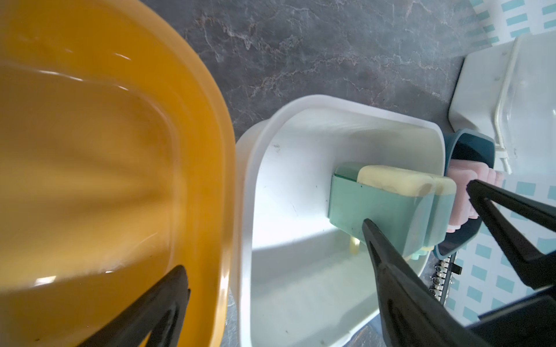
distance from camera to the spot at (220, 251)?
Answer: 8.8 cm.
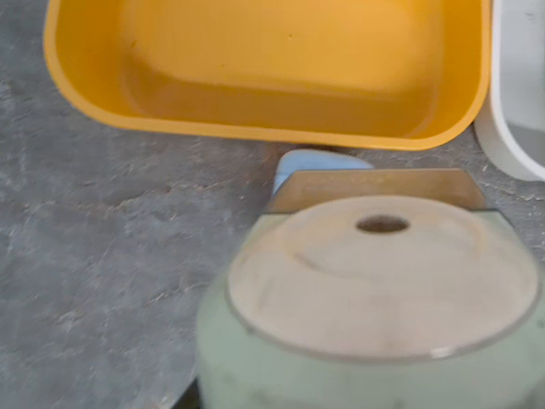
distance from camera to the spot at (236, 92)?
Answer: 31.5 cm.
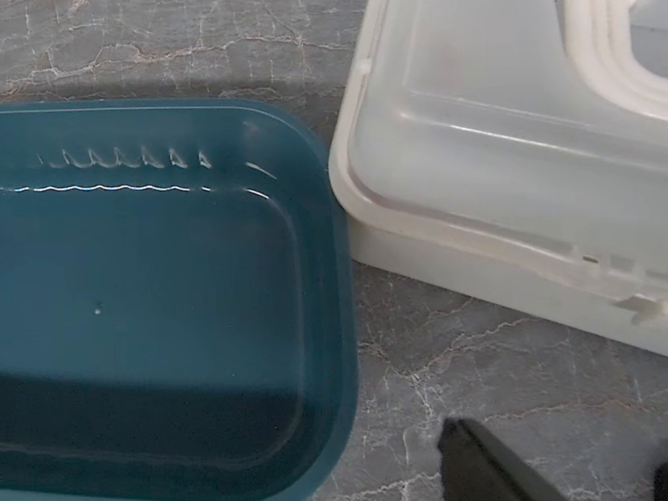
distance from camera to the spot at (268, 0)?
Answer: 34.9 cm.
